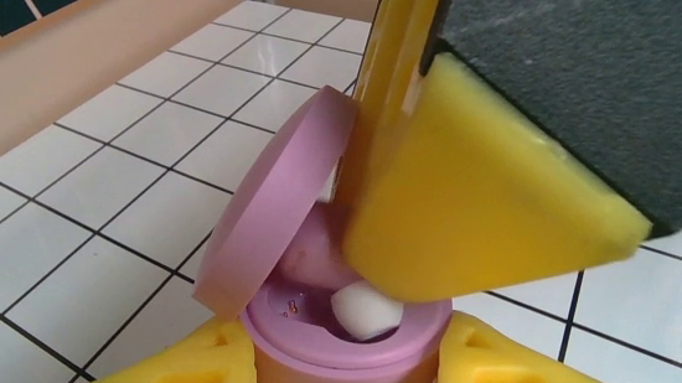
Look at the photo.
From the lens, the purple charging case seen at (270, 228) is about 2.8 inches away.
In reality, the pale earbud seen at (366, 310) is 0.4 inches wide.
